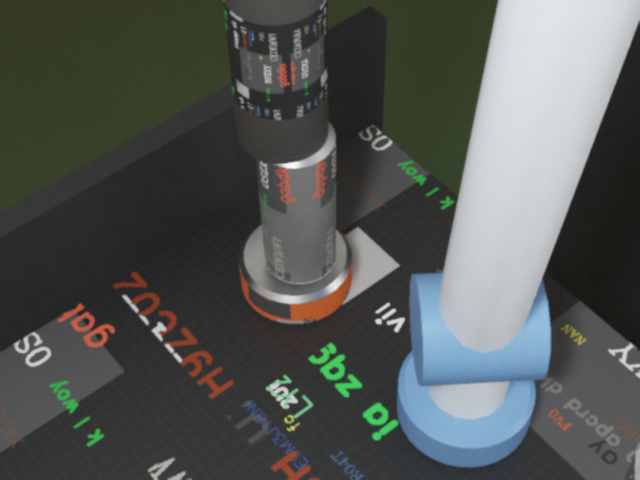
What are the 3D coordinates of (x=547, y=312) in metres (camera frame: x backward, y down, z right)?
(-0.687, 0.044, 0.138)

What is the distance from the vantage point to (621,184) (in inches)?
50.80

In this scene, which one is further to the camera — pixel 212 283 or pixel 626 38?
pixel 212 283

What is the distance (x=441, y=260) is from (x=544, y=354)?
0.21m

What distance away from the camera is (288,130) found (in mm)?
699

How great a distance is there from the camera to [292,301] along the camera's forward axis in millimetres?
823

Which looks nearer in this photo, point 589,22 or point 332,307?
point 589,22

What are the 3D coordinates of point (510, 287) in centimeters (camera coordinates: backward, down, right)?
(-61.0, 2.6, 10.2)

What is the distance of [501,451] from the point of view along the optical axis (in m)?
0.76

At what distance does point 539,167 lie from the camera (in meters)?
0.50

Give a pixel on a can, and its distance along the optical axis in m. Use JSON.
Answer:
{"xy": [300, 215], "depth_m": 0.763}

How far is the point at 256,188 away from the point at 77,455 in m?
0.26

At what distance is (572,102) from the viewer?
1.508ft

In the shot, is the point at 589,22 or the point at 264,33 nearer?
the point at 589,22

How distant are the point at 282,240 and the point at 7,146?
4.264 feet

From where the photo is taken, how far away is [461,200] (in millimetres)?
576

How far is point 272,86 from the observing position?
0.67m

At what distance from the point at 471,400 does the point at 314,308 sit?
0.15 meters
